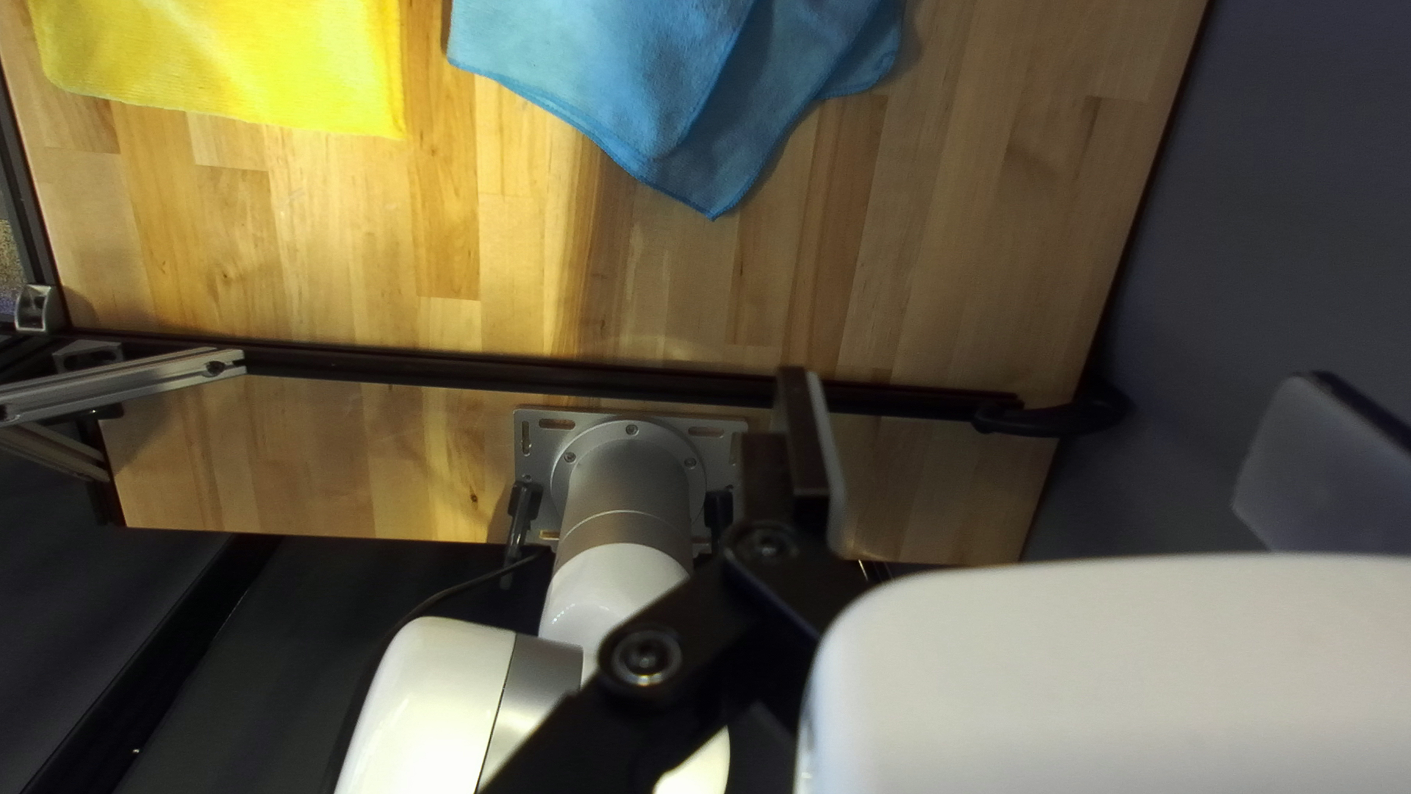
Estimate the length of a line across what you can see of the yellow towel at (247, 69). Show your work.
True span: about 21.2 cm
Endpoints: (44, 69), (400, 69)
Span in pixels = 400 - 44 = 356 px
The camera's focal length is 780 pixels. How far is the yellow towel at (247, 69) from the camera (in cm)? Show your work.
Distance = focal length * true span / span in pixels = 780 * 21.2 / 356 = 46.4 cm
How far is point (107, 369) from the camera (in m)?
0.505
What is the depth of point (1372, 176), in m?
0.392
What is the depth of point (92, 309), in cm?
55.1
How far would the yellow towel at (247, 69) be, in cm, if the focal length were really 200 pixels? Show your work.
Distance = focal length * true span / span in pixels = 200 * 21.2 / 356 = 11.9 cm
